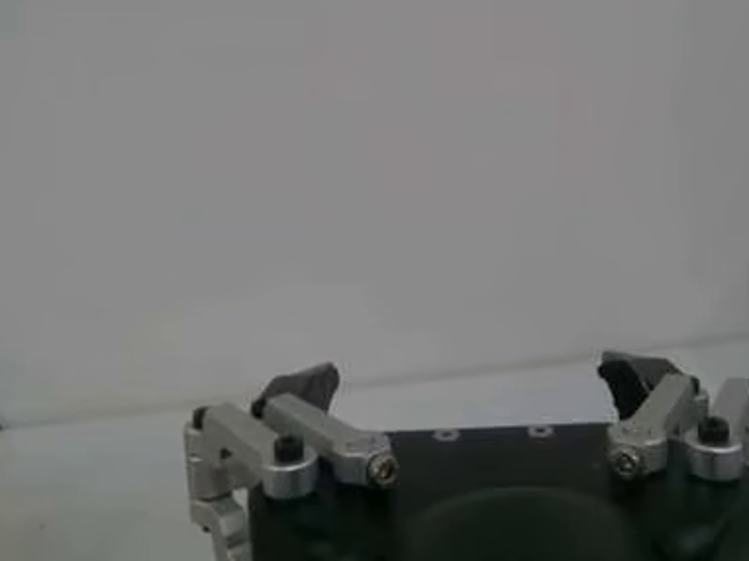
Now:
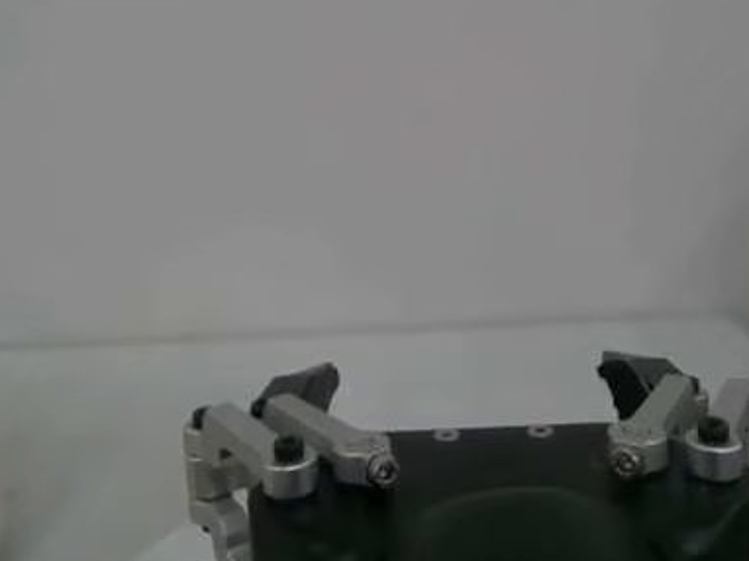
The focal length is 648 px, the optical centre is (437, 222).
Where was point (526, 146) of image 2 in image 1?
[564, 168]
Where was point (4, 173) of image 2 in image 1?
[24, 240]
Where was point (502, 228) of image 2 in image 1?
[546, 258]
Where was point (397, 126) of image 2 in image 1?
[425, 159]
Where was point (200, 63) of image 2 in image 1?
[218, 110]
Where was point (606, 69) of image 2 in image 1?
[643, 80]
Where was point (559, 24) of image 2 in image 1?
[589, 37]
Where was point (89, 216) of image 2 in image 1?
[112, 279]
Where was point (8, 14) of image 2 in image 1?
[22, 77]
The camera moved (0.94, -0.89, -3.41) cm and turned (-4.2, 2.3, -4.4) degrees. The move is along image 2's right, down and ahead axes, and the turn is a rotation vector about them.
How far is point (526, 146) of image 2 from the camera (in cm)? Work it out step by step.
Same point in image 1: (564, 168)
Lens distortion: small
With the camera's turn undone = (564, 168) rotated by (4.2, -2.3, 4.4) degrees = (544, 129)
Shift in x = 544 - 526 = 18 px
Pixels from centre = 544 - 437 = 107 px
Depth = (focal length * move right - pixels from centre * move ahead) / shift = (648 * 0.94 - 107 * (-3.41)) / 18 = (609.12 - (-364.87)) / 18 = 973.99 / 18 = 54.1 cm
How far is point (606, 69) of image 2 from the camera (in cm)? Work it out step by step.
Same point in image 1: (643, 80)
Lens distortion: small
With the camera's turn undone = (643, 80) rotated by (4.2, -2.3, 4.4) degrees = (630, 47)
Shift in x = 630 - 606 = 24 px
Pixels from centre = 630 - 437 = 193 px
Depth = (focal length * move right - pixels from centre * move ahead) / shift = (648 * 0.94 - 193 * (-3.41)) / 24 = (609.12 - (-658.13)) / 24 = 1267.25 / 24 = 52.8 cm
